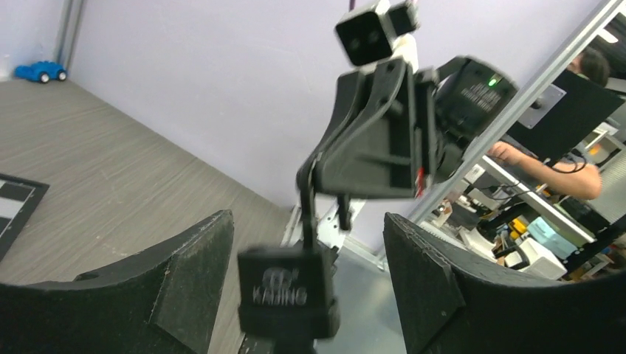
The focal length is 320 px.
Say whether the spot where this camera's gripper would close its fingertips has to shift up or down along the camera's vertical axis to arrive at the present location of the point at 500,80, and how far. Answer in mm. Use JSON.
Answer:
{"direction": "up", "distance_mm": 101}

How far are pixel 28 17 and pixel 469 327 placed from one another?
98.9 cm

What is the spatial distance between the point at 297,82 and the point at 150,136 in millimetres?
405

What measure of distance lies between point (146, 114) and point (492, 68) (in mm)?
842

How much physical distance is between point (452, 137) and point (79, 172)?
65.2cm

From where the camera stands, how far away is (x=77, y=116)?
28.60 inches

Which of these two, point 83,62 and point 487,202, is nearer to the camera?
point 83,62

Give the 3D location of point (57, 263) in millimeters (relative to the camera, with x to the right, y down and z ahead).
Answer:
(-368, 124, 455)

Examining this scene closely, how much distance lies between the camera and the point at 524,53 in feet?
2.285

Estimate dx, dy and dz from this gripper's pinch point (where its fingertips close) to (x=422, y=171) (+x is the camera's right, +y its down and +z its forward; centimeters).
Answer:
(8.3, -2.3, 8.2)

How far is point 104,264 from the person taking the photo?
0.492 metres

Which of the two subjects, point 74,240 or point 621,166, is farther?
point 621,166

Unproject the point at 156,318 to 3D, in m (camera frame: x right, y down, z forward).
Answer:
(-0.039, 0.035, 0.078)

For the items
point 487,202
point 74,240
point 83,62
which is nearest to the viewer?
point 74,240

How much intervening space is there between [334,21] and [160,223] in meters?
0.571

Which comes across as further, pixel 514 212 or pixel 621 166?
pixel 621 166

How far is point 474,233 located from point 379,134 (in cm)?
135.7

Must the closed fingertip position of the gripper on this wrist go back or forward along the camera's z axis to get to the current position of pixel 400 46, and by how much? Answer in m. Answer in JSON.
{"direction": "forward", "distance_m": 0.105}

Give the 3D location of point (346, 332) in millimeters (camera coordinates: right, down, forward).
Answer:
(69, 318, 650)

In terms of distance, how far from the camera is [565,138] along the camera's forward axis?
813mm

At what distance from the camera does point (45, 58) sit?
79.5 centimetres

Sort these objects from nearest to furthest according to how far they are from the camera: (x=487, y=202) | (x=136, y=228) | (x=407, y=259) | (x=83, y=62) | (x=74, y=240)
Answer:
(x=407, y=259), (x=74, y=240), (x=136, y=228), (x=83, y=62), (x=487, y=202)

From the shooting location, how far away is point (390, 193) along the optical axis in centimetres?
20.8

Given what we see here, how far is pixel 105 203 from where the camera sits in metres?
0.582

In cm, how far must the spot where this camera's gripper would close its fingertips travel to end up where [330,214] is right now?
44.9

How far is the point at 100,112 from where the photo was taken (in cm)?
78.3

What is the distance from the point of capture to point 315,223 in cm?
17.6
